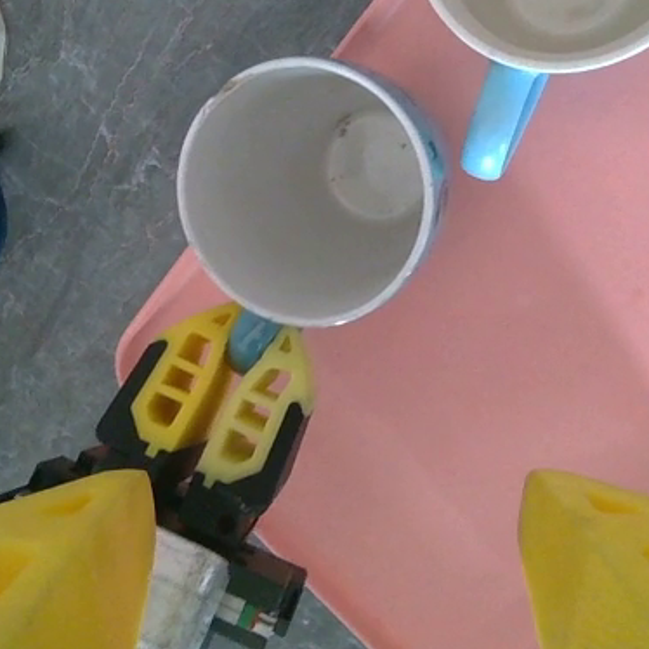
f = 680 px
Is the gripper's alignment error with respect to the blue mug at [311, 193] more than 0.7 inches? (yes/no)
Yes

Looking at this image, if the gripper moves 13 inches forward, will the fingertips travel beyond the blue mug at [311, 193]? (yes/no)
Yes

